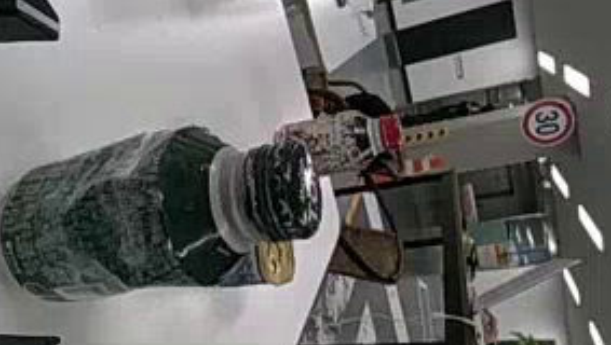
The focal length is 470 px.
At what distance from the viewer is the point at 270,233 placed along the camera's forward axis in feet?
0.575

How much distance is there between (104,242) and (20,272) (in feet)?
0.197

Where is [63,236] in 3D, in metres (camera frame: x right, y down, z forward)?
(-0.101, 0.026, 0.187)

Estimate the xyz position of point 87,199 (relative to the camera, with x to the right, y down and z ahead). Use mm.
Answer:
(-88, 11, 183)

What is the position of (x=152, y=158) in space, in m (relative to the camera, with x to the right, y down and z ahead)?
(-0.059, -0.005, 0.178)

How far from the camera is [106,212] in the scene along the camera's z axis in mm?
178

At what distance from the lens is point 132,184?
0.174m

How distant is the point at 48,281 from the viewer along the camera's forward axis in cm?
20.1

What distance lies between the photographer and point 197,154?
182 mm

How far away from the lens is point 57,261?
0.631ft

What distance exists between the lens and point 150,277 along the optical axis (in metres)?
0.181

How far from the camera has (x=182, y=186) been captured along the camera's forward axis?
17.2cm

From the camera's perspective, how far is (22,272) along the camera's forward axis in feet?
0.668
